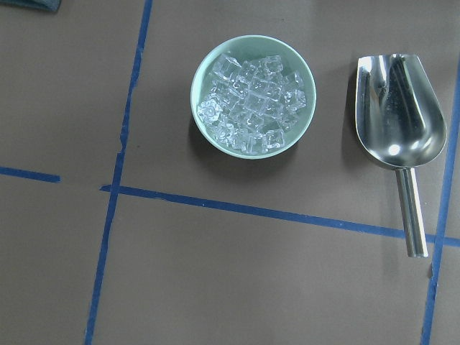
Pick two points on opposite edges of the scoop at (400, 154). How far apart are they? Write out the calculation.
Actual size ≈ 7.9 cm
Endpoints: (376, 163), (445, 139)
Size in the image = √((445 - 376)² + (163 - 139)²) = 73 px
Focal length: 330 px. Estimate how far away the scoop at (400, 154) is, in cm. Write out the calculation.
Distance from the camera = focal length · actual size / size in the image = 330 · 7.9 / 73 = 35.7 cm
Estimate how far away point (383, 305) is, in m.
0.397
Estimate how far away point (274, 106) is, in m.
0.377
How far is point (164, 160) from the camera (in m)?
0.416
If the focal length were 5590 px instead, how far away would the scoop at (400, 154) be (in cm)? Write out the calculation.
Distance from the camera = focal length · actual size / size in the image = 5590 · 7.9 / 73 = 604.9 cm
